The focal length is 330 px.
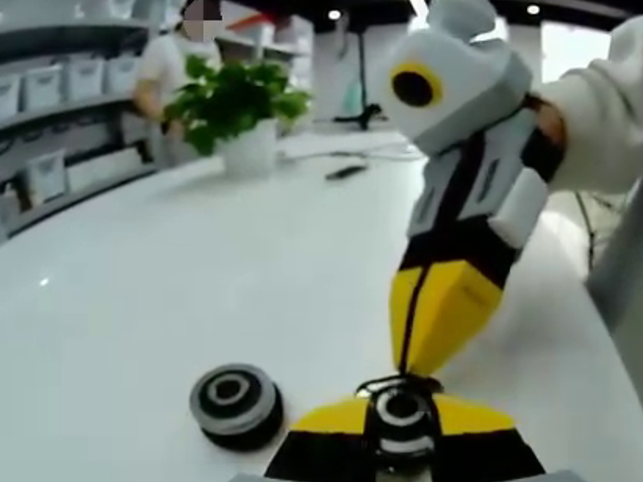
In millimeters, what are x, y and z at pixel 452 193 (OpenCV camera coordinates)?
(64, -24, 155)

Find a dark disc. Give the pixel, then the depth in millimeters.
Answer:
(237,404), 127 millimeters

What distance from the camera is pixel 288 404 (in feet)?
0.487

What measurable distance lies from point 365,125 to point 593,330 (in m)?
2.038

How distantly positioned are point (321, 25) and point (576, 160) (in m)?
5.531

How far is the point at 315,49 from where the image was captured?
471.3 centimetres

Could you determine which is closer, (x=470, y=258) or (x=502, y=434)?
(x=502, y=434)

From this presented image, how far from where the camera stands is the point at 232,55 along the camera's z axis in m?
3.142

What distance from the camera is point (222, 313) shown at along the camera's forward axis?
232 mm

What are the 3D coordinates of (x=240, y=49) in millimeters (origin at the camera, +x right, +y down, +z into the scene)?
(-959, -1985, 3041)

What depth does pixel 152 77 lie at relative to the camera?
1222mm

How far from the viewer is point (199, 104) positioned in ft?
2.218

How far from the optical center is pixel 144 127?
8.144 feet

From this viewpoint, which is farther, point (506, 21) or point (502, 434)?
point (506, 21)

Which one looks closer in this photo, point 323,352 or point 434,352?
point 434,352

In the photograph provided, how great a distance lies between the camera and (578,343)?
144mm

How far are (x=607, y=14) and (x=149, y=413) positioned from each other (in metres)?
5.727

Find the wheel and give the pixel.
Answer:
(402, 413)
